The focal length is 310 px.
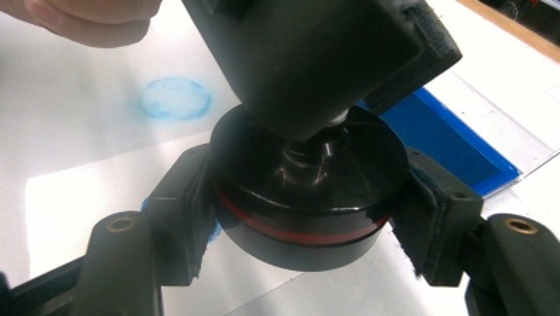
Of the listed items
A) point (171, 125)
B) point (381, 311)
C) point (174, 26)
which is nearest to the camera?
point (381, 311)

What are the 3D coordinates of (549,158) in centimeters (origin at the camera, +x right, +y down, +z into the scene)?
(20.1, 0.1, 23.4)

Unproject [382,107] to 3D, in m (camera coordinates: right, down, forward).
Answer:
(0.025, -0.012, 0.075)

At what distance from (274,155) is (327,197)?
0.64 inches

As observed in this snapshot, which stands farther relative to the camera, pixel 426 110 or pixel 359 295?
pixel 426 110

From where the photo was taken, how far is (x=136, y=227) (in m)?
0.06

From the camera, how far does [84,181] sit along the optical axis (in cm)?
16.3

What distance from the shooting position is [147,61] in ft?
0.77

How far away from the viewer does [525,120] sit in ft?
0.85

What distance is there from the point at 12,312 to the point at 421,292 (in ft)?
0.52

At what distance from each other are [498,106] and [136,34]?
0.29m

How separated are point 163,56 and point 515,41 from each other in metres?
0.38

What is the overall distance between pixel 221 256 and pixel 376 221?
0.317 feet

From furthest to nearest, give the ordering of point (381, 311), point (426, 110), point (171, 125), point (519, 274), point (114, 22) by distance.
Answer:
point (426, 110), point (171, 125), point (381, 311), point (114, 22), point (519, 274)

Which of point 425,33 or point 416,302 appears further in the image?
point 416,302

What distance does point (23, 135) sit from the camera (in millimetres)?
176

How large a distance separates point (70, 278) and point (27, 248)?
0.356ft

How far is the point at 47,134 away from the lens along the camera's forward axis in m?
0.18

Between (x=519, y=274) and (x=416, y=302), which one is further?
(x=416, y=302)

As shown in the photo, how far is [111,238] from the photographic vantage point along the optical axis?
0.200 feet

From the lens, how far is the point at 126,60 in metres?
0.23

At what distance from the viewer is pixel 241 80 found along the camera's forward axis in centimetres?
4.3

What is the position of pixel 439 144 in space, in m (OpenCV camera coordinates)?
(0.104, -0.009, 0.202)
